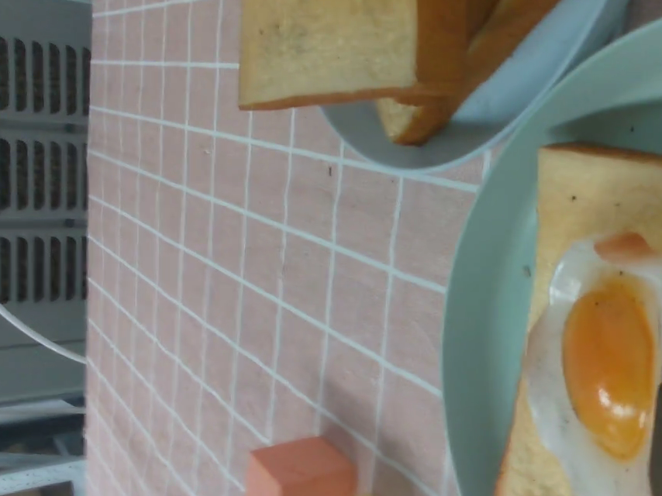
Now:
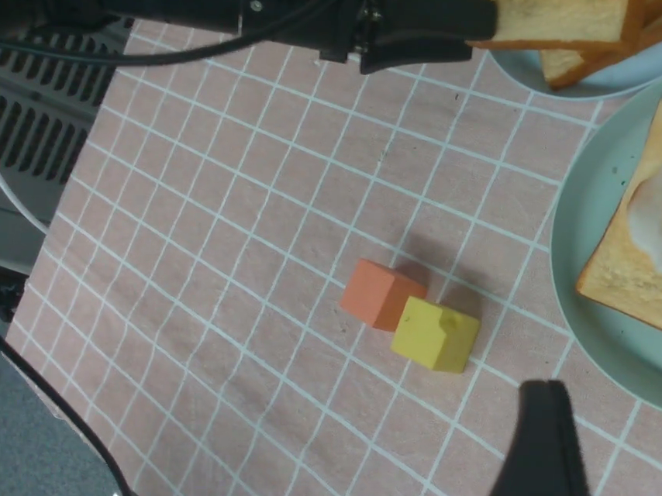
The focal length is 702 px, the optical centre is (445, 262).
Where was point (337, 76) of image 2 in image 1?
[225, 165]
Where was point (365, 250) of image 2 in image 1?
[291, 405]
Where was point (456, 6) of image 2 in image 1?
moved
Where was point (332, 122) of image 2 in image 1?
[233, 228]
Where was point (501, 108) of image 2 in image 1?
[376, 181]
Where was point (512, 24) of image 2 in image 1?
[290, 80]
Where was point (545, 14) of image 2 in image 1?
[319, 52]
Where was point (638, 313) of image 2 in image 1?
out of view
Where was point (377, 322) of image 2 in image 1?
out of view
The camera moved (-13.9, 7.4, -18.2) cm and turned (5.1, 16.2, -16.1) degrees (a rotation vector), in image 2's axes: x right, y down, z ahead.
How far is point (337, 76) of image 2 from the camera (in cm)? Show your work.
In image 1: (225, 165)
Lens distortion: small
Without the rotation = (225, 165) rotated by (-5.1, -16.2, 16.1) degrees = (20, 125)
Disparity in x = 20 - 337 = -317 px
Pixels from centre = 20 - 445 = -425 px
Depth = (focal length × move right - pixels from centre × move ahead) / disparity = (702 × (-13.9) - (-425) × (-18.2)) / (-317) = (-9757.8 - 7735) / (-317) = -17492.8 / (-317) = 55.2 cm
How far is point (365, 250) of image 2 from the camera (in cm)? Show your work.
In image 1: (291, 405)
Lens distortion: small
Without the rotation = (291, 405) rotated by (-5.1, -16.2, 16.1) degrees = (9, 406)
Disparity in x = 9 - 365 = -356 px
Pixels from centre = 9 - 445 = -436 px
Depth = (focal length × move right - pixels from centre × move ahead) / disparity = (702 × (-13.9) - (-436) × (-18.2)) / (-356) = (-9757.8 - 7935.2) / (-356) = -17693 / (-356) = 49.7 cm
